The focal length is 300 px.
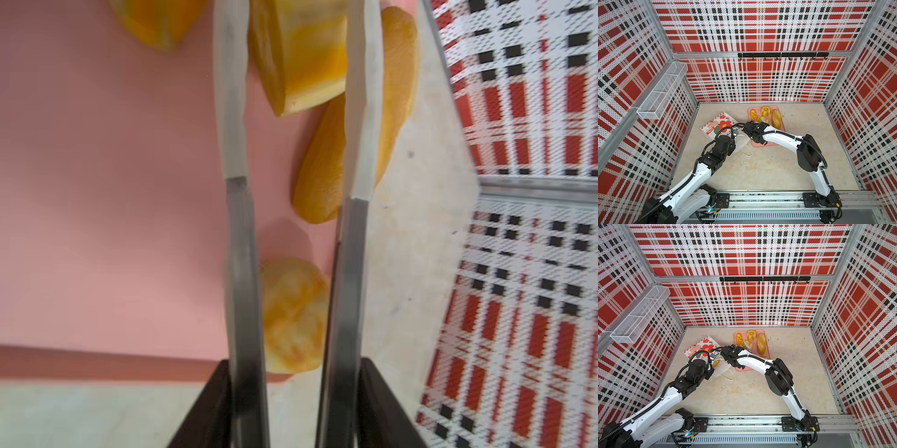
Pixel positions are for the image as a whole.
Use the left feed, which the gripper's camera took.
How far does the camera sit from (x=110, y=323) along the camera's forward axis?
15.8 centimetres

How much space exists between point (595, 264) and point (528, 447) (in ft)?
0.97

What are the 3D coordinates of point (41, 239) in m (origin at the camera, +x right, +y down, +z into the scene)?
(-0.114, 0.006, 0.131)

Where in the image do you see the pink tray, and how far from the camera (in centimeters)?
[38,176], 12.7 centimeters

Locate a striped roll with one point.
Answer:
[300, 35]

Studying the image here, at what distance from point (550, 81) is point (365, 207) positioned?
52.8cm

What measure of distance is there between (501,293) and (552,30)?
1.336ft

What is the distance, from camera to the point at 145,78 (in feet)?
0.49

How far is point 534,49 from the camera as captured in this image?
0.41m

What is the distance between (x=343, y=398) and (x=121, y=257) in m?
0.13

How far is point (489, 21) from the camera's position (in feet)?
1.33

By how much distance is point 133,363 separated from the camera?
0.17 meters

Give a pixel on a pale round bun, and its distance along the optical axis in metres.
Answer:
(291, 317), 0.201 metres

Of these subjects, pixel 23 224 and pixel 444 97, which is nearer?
pixel 23 224

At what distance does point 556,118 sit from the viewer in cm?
48.1

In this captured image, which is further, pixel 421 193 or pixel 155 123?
pixel 421 193

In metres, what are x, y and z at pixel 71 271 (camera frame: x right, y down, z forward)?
(-0.108, 0.021, 0.142)

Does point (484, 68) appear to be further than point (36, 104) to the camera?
Yes

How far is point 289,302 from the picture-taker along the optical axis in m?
0.20

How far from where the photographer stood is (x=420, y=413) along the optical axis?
0.58 m
